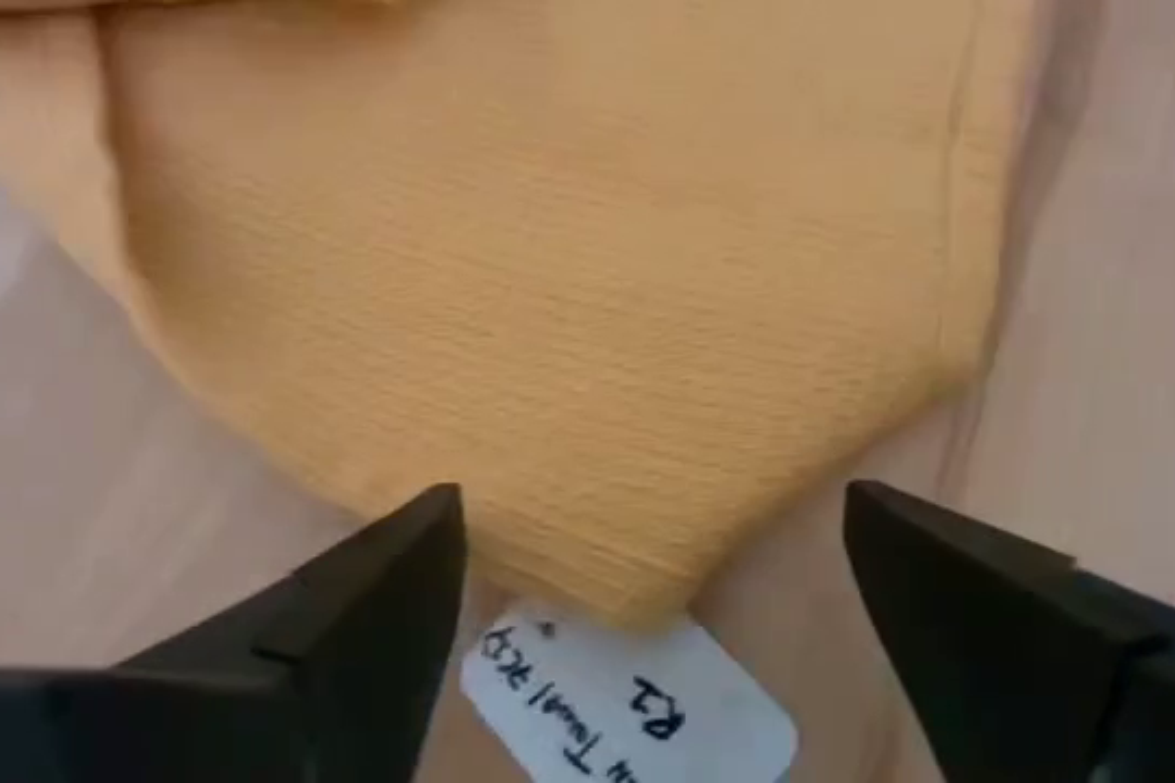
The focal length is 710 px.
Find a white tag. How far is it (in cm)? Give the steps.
Location: (625, 701)
Opposite edges: (464, 693), (767, 693)
Size in the image = 767 - 464 = 303 px
Real size ~ 5.1 cm
Depth = focal length * real size / size in the image = 710 * 5.1 / 303 = 12.0 cm
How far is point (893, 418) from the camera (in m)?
0.131
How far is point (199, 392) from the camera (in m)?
0.134
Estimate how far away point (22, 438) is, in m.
0.134
